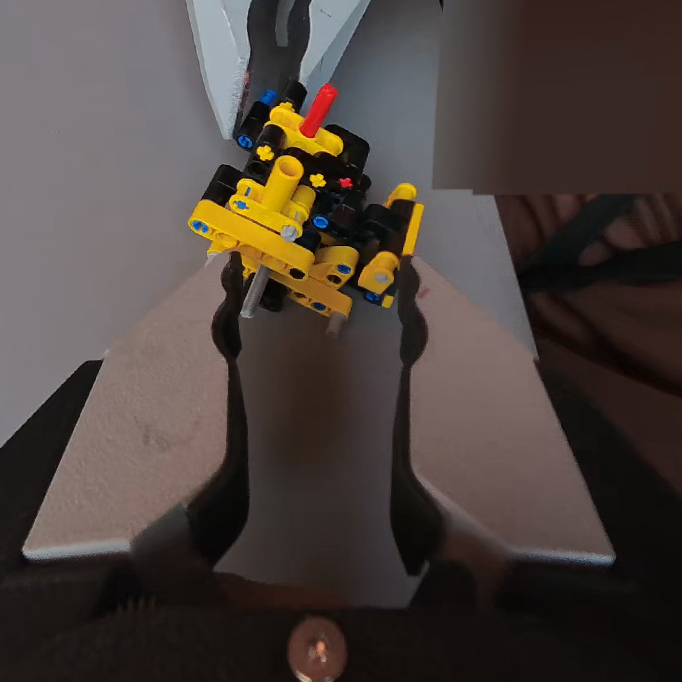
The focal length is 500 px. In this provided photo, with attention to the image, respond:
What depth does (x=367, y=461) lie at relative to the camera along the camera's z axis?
17.3cm

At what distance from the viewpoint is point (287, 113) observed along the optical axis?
5.64 inches

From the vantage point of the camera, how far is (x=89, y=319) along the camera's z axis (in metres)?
0.15

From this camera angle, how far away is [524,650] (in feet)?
0.17

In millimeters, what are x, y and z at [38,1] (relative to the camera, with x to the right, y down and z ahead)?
(-117, -132, 179)

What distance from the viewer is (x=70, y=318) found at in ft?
0.48

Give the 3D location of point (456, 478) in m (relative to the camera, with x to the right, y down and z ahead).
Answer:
(0.016, 0.019, 0.074)

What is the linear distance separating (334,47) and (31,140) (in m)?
0.11

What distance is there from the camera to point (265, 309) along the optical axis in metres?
0.17

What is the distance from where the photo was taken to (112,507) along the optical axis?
0.224 feet

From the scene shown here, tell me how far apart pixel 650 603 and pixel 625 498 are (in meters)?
0.01

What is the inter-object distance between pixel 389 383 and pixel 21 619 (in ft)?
0.47

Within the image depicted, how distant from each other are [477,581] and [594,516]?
0.02 meters

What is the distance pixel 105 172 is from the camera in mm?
167

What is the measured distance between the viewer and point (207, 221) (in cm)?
14.1

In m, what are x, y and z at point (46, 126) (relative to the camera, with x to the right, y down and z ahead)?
(-0.102, -0.075, 0.163)
